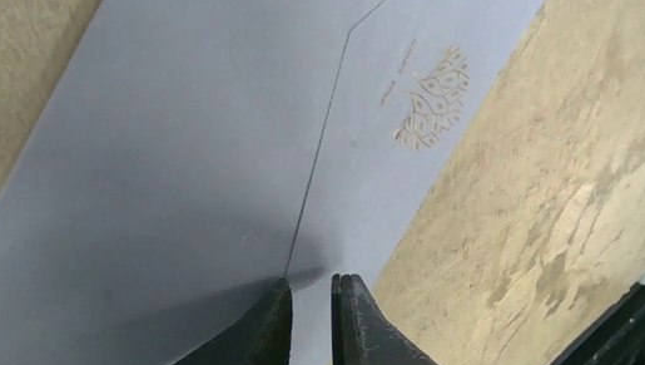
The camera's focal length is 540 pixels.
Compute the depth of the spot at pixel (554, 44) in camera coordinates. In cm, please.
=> 18.4 cm
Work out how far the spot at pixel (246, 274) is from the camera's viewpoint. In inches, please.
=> 5.4 in
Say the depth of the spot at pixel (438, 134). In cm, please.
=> 16.2 cm
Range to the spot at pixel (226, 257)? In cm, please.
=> 13.2 cm
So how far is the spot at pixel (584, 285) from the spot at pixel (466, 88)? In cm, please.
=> 19.7 cm
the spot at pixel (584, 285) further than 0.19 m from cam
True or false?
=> true
